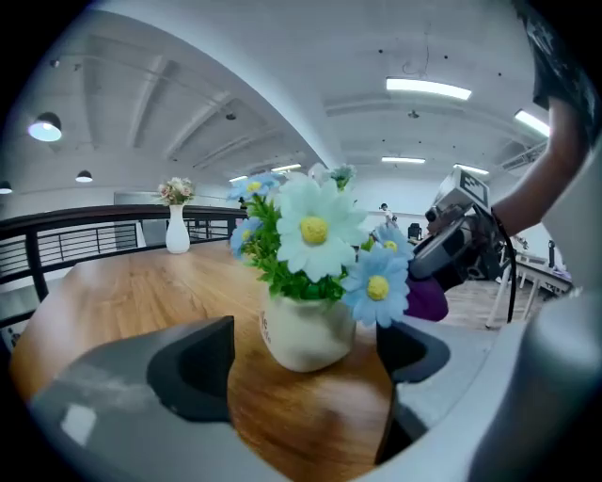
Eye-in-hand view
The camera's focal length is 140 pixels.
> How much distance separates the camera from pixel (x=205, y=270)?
Approx. 0.346 m
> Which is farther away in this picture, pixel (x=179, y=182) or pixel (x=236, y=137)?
Pixel (x=236, y=137)
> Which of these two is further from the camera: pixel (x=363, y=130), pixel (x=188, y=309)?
Pixel (x=363, y=130)
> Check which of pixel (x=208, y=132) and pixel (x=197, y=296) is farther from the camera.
Pixel (x=208, y=132)
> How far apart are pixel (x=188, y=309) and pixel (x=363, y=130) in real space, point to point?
Approx. 4.360 m
